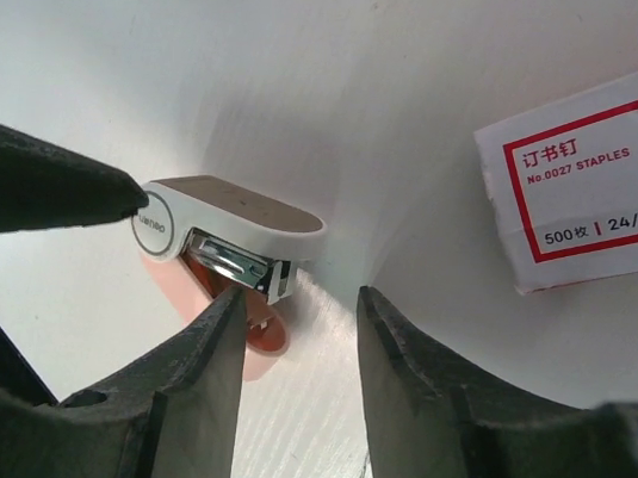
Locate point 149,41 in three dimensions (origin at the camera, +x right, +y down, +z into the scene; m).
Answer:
(-0.064, -0.074, 0.190)

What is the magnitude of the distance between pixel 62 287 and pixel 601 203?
0.234 metres

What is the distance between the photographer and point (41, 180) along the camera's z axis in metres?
0.108

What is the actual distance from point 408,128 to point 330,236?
0.131 feet

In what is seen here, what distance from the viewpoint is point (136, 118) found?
7.87 inches

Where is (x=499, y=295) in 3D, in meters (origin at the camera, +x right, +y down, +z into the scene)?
(0.045, 0.014, 0.131)

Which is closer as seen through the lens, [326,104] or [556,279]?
[556,279]

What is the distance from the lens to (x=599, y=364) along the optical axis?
0.120m

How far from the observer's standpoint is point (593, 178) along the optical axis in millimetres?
102

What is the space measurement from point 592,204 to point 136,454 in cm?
9.3

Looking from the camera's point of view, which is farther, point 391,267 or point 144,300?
point 144,300

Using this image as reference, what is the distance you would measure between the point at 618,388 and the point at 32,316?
0.267m

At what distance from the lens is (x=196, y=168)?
0.607 feet

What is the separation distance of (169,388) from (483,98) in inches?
3.86

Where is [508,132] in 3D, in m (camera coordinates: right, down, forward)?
(0.041, -0.023, 0.111)

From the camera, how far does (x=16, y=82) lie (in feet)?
0.813

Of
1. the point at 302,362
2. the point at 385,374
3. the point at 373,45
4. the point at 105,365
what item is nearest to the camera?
the point at 385,374

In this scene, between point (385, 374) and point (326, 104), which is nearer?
point (385, 374)

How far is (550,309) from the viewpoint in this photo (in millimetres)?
124

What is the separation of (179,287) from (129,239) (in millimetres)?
67

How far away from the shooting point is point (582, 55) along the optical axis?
114 millimetres

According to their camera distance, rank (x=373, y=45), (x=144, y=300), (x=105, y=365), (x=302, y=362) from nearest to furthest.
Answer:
1. (x=373, y=45)
2. (x=302, y=362)
3. (x=144, y=300)
4. (x=105, y=365)

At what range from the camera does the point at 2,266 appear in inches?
11.03
